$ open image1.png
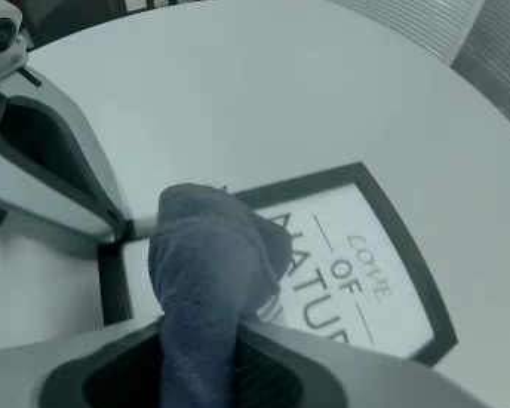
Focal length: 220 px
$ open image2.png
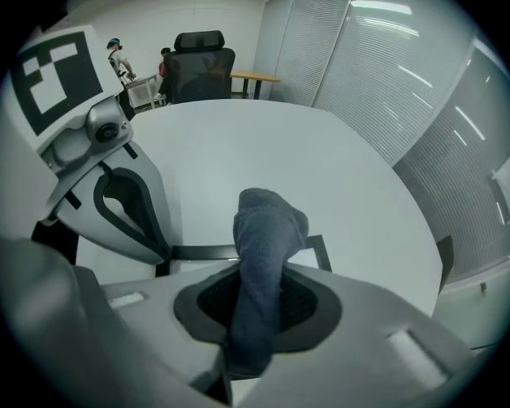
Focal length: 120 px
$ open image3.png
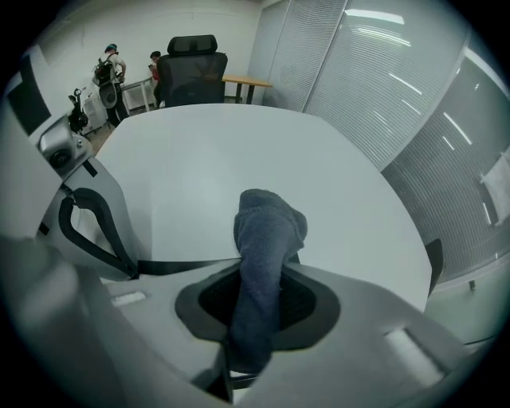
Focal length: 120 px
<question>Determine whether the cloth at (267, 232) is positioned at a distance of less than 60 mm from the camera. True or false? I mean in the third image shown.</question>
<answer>false</answer>
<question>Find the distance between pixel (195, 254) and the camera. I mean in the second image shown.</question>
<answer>around 124 mm</answer>
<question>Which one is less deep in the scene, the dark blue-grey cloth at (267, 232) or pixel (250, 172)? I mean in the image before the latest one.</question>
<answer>the dark blue-grey cloth at (267, 232)</answer>
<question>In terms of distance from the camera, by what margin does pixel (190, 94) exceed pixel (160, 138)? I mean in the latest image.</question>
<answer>around 448 mm</answer>
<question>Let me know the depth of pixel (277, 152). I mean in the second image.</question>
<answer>around 242 mm</answer>
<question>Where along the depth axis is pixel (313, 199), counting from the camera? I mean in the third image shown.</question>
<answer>around 201 mm</answer>
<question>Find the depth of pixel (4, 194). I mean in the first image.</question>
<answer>around 53 mm</answer>
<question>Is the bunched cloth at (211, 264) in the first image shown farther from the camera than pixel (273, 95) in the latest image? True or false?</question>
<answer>false</answer>
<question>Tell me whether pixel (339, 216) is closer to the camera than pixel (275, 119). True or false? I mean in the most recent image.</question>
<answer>true</answer>
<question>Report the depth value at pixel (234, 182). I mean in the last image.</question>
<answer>around 187 mm</answer>
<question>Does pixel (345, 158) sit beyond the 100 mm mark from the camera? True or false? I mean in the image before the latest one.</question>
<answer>true</answer>
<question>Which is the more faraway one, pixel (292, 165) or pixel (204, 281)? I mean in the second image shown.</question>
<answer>pixel (292, 165)</answer>
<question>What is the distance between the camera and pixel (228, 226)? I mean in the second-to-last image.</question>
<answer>around 150 mm</answer>
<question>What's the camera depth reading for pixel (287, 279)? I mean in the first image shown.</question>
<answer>around 131 mm</answer>
